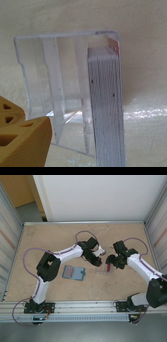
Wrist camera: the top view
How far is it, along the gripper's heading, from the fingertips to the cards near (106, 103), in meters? 0.009 m in the pointing direction.
